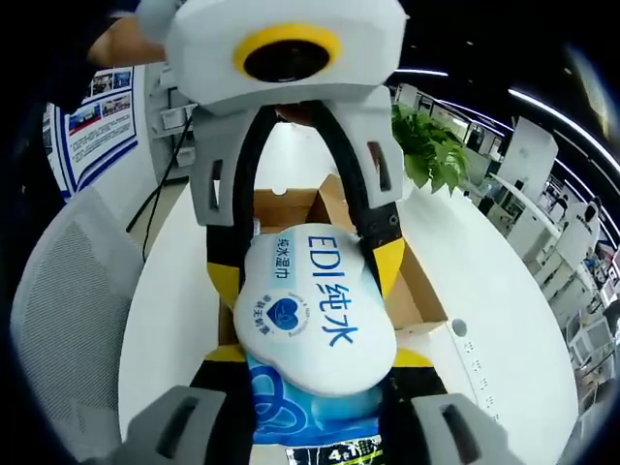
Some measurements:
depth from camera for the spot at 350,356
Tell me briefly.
7.3 cm.
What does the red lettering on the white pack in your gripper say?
The lettering on the white pack is blue, not red, and it includes "EDI".
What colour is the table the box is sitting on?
White
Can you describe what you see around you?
I see a white pack with "EDI" printed on it between the gripper's jaws, above an open cardboard box on a white table. A leafy green plant stands near the far side of the table, and a poster hangs on the wall to the left. On the right, a large room with desks and strip lights on a dark ceiling stretches into the background.
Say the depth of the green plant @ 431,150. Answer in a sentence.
That's 42.8 cm.
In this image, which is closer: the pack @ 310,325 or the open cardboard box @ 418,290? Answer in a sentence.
I'd say the pack.
